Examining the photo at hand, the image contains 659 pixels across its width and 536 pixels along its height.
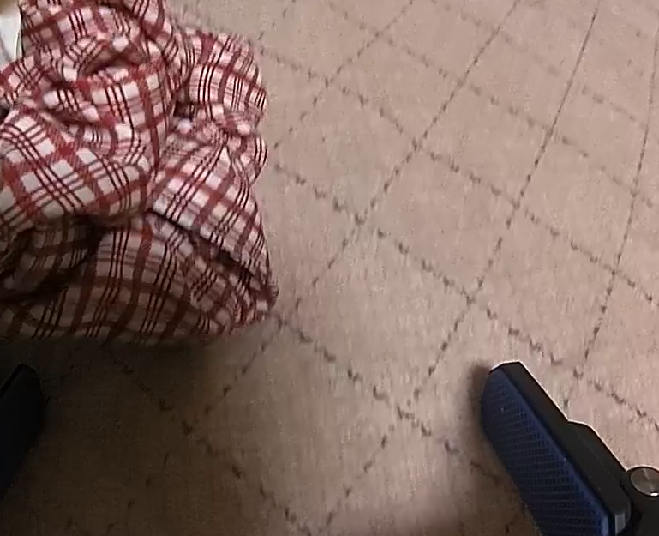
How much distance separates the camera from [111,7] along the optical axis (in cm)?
8.6

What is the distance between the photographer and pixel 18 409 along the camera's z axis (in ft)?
0.293

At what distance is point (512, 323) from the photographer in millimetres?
123

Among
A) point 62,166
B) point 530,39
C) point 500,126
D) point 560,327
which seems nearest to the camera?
point 62,166

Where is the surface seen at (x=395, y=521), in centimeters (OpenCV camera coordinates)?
(1.5, 5.2, 9.9)

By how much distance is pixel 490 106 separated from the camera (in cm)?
15.9

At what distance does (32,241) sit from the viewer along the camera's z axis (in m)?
0.073

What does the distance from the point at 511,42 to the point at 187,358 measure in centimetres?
15.8

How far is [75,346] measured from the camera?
11.1 cm

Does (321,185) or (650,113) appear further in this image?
(650,113)

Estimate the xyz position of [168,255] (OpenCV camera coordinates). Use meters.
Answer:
(-0.028, -0.002, 0.090)

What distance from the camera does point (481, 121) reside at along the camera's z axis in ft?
0.509

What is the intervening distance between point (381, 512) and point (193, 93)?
0.095 m

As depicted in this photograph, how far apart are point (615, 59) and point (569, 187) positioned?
83mm

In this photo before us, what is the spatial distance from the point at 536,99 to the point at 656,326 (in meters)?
0.085

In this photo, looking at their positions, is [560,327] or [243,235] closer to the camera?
[243,235]

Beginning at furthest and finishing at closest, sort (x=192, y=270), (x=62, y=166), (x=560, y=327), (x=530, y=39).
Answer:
(x=530, y=39), (x=560, y=327), (x=192, y=270), (x=62, y=166)

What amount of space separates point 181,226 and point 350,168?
6.3cm

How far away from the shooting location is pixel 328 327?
119mm

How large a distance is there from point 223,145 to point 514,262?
0.261 feet

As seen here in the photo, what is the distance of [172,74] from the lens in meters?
0.093

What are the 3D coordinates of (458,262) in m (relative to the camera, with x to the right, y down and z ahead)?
(0.033, -0.001, 0.131)

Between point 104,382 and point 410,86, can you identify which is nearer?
point 104,382
